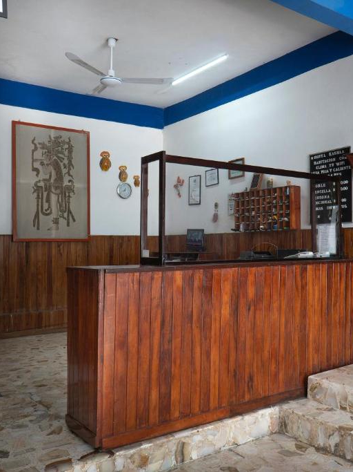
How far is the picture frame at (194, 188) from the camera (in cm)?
346.9
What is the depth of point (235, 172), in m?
3.730
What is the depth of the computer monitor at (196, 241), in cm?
319.3
